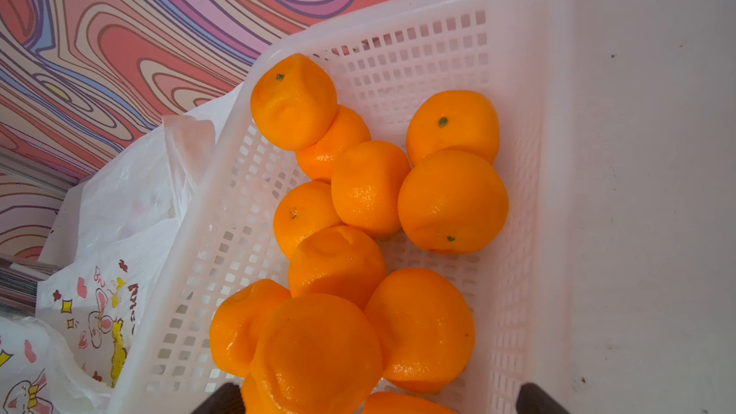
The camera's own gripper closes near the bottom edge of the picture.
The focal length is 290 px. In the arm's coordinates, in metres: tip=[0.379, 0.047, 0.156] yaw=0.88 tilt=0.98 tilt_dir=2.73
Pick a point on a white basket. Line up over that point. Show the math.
White basket: at (472, 33)
Spot straight below the gripper: (452, 394)
Offset right in the picture ≈ 0.053 m
Offset up in the picture ≈ 0.225 m
Picture right, in the arm's axes = (cos(yaw), sin(yaw)) = (cos(0.88), sin(0.88)) = (0.637, 0.771)
Picture up, in the arm's axes = (-sin(yaw), cos(yaw)) = (-0.771, 0.637)
Move = offset right × picture right + offset up × picture up = 0.053 × (0.637, 0.771) + 0.225 × (-0.771, 0.637) = (-0.140, 0.184) m
Target = tip + move = (0.379, 0.047) + (-0.140, 0.184) = (0.239, 0.231) m
Distance to move = √((-0.140)² + 0.184²) = 0.231 m
Already lined up (within 0.02 m)? 0.231 ≥ 0.02, so no
